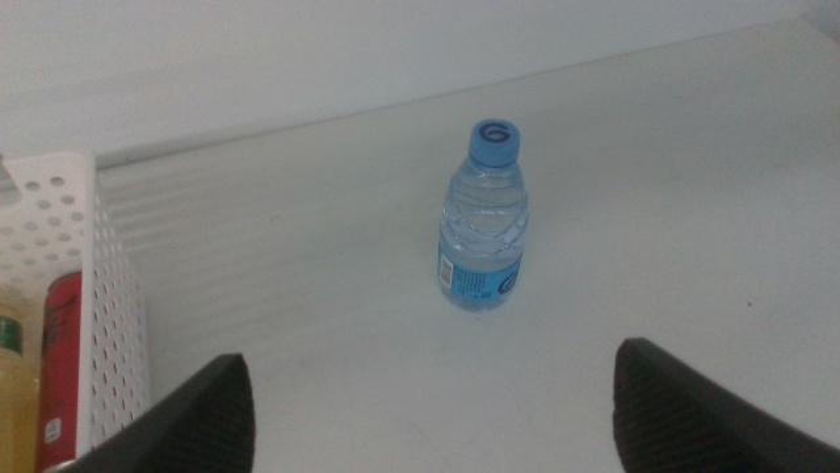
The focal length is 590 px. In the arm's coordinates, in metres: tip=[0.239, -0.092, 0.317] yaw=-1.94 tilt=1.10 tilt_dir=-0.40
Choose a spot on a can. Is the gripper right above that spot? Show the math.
Can: at (59, 368)
Spot straight below the gripper: below the picture
Gap right in the picture ≈ -0.222 m
Gap up in the picture ≈ 0.139 m
Picture right, in the arm's axes = (cos(yaw), sin(yaw)) = (cos(-1.94), sin(-1.94)) = (-0.361, -0.933)
Picture up, in the arm's axes = (-sin(yaw), cos(yaw)) = (0.933, -0.361)
Move = gap right × picture right + gap up × picture up = -0.222 × (-0.361, -0.933) + 0.139 × (0.933, -0.361) = (0.210, 0.157) m
New position = tip + move = (0.239, -0.092) + (0.210, 0.157) = (0.449, 0.065) m
Distance to move = √(0.210² + 0.157²) = 0.262 m
Lined up (within 0.02 m)? 0.262 ≥ 0.02, so no
